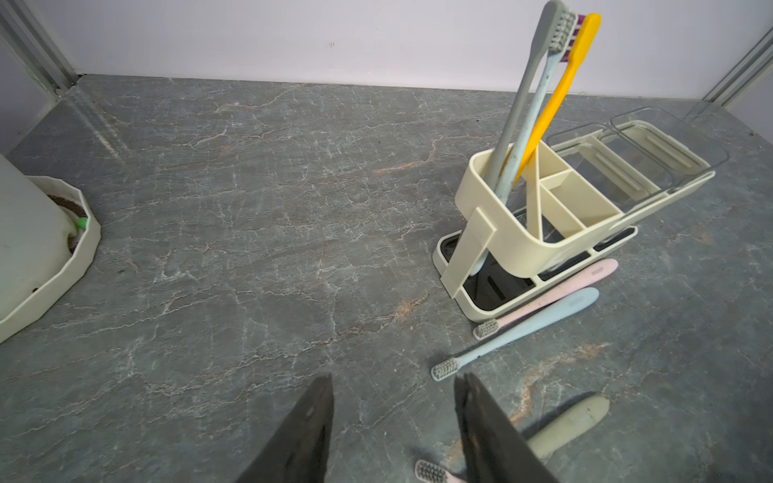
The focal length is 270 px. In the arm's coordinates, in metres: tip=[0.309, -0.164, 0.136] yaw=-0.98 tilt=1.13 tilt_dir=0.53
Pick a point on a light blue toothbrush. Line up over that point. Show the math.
Light blue toothbrush: at (526, 327)
Where the gripper would land: (369, 427)
Gap right in the picture ≈ 0.135 m
Gap up in the picture ≈ 0.070 m
Picture right, in the arm's axes = (cos(yaw), sin(yaw)) = (cos(-0.98), sin(-0.98)) = (0.557, -0.830)
Picture up, in the arm's axes = (-sin(yaw), cos(yaw)) = (0.830, 0.557)
Move = gap right * picture right + gap up * picture up = 0.135 * (0.557, -0.830) + 0.070 * (0.830, 0.557) = (0.133, -0.073) m
New position = tip + move = (0.309, -0.164) + (0.133, -0.073) = (0.442, -0.237) m
Distance to move = sqrt(0.133^2 + (-0.073)^2) = 0.152 m
Already lined up (within 0.02 m)? 0.152 >= 0.02, so no
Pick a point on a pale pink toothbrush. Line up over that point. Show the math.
Pale pink toothbrush: at (560, 288)
Where the gripper would land: (369, 427)
Gap right in the picture ≈ 0.179 m
Gap up in the picture ≈ 0.105 m
Picture right, in the arm's axes = (cos(yaw), sin(yaw)) = (cos(-0.98), sin(-0.98)) = (0.557, -0.830)
Picture up, in the arm's axes = (-sin(yaw), cos(yaw)) = (0.830, 0.557)
Move = gap right * picture right + gap up * picture up = 0.179 * (0.557, -0.830) + 0.105 * (0.830, 0.557) = (0.187, -0.090) m
New position = tip + move = (0.309, -0.164) + (0.187, -0.090) = (0.496, -0.254) m
Distance to move = sqrt(0.187^2 + (-0.090)^2) = 0.208 m
Already lined up (within 0.02 m)? 0.208 >= 0.02, so no
